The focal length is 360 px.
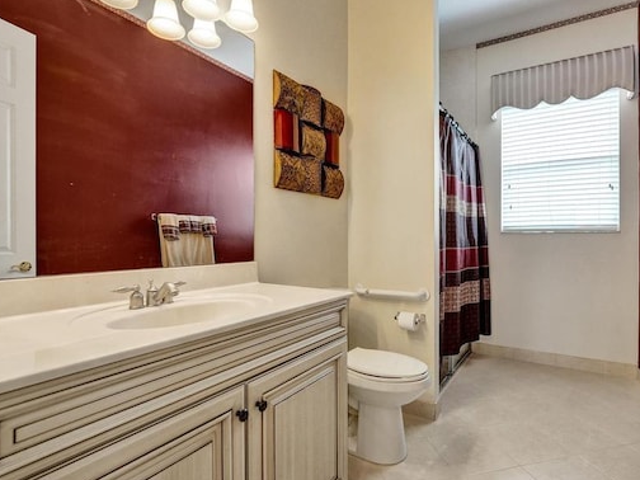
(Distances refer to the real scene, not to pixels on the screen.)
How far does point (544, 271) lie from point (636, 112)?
1323 millimetres

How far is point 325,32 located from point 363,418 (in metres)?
2.13

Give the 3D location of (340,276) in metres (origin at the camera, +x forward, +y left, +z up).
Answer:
(2.28, -0.14, -0.23)

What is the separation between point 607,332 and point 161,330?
10.3 feet

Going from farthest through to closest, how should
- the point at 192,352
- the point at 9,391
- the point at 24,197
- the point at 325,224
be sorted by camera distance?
the point at 325,224 → the point at 24,197 → the point at 192,352 → the point at 9,391

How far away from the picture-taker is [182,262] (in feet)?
4.67

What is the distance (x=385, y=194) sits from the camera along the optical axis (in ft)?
7.24

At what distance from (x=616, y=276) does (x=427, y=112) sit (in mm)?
1964

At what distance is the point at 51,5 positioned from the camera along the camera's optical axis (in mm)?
1105

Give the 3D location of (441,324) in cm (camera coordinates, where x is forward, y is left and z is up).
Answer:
(218, -75, -52)

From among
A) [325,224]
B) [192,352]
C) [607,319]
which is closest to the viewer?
[192,352]

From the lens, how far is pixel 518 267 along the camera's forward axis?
116 inches

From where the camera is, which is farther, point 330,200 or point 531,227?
point 531,227

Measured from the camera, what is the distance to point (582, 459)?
63.5 inches

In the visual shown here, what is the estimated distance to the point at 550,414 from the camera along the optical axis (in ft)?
6.70

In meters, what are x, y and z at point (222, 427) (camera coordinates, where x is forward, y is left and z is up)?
(0.90, 0.23, -0.46)

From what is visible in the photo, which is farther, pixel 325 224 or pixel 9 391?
pixel 325 224

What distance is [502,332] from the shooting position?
305cm

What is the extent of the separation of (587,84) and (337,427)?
9.83 feet

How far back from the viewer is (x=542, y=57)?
9.36 feet

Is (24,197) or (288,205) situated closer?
(24,197)

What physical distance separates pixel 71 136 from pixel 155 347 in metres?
0.76

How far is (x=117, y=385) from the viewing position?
710mm
